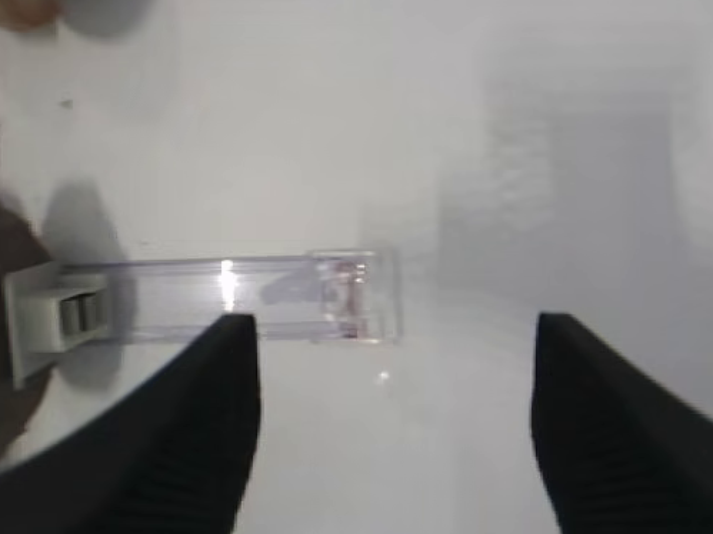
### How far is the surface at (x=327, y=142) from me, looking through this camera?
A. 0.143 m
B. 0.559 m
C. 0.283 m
C

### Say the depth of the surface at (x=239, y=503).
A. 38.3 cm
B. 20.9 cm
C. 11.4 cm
C

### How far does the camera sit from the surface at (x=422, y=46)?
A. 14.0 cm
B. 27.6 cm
B

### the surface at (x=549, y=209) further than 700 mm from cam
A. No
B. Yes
A

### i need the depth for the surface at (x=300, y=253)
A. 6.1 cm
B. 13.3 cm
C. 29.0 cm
C

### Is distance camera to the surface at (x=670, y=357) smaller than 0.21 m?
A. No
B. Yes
A

